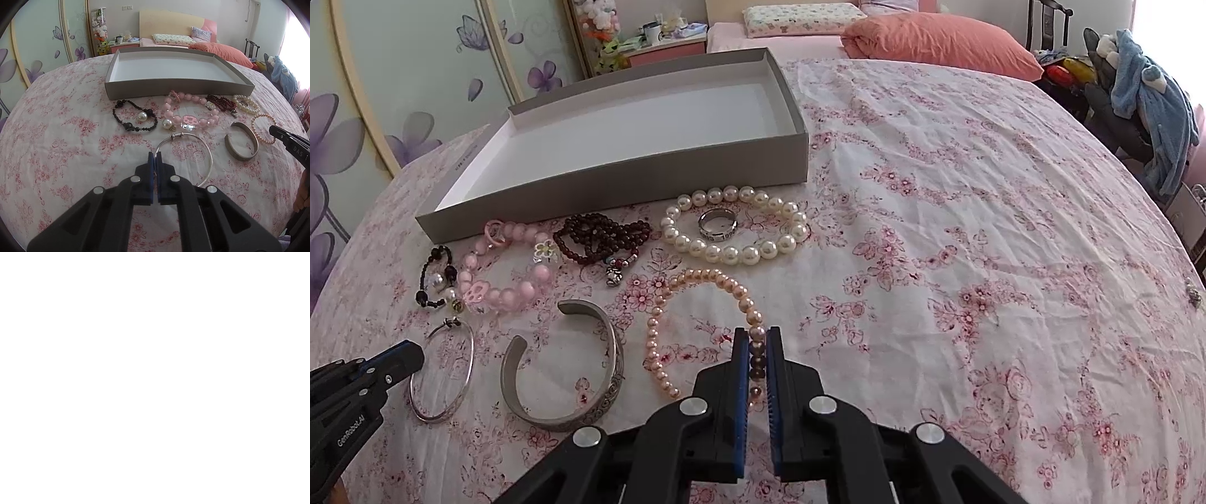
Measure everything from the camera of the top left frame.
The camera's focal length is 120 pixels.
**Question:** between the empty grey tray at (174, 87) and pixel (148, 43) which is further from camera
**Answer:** Pixel (148, 43).

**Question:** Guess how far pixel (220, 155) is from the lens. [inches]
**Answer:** 5.2 in.

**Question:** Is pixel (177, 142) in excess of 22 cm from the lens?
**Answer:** Nope.

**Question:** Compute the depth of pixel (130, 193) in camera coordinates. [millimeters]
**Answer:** 65 mm.

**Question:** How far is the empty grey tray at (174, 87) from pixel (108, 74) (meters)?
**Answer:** 0.116 m.

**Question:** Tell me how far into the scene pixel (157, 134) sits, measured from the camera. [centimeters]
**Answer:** 15.0 cm.

